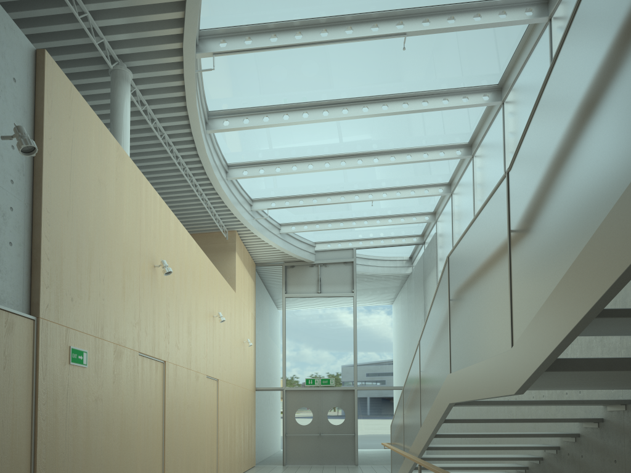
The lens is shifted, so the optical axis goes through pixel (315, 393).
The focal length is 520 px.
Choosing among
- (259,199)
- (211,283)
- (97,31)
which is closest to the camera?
(97,31)

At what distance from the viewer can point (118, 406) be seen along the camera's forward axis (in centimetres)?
528

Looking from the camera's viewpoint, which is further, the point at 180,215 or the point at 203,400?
the point at 180,215

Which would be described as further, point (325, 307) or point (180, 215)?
point (325, 307)

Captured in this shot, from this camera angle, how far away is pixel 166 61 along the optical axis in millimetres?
5910

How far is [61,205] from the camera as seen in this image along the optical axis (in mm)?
4215

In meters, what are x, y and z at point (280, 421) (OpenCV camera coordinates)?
(-0.98, 0.79, 14.52)

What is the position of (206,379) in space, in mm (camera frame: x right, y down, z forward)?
(-1866, -229, 8929)

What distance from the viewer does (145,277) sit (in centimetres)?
607

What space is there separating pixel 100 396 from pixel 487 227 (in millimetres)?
3634

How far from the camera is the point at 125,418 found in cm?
546

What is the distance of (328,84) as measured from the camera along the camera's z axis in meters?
7.39

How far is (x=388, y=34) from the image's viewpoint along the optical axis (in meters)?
6.16

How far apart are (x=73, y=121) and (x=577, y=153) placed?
4.08m

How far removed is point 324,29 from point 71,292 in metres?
4.48

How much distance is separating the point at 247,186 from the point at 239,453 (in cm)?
576

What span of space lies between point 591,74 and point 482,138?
776 centimetres

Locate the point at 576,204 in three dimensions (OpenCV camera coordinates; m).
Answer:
(1.04, -0.76, 2.10)

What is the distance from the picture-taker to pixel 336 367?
14.5 metres

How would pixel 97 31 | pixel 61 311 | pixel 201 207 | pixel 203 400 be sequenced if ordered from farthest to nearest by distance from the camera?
pixel 201 207 → pixel 203 400 → pixel 97 31 → pixel 61 311

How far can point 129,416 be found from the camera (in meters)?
5.58

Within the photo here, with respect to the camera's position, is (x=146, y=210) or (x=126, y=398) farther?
(x=146, y=210)

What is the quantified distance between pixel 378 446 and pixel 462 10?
33.4 feet
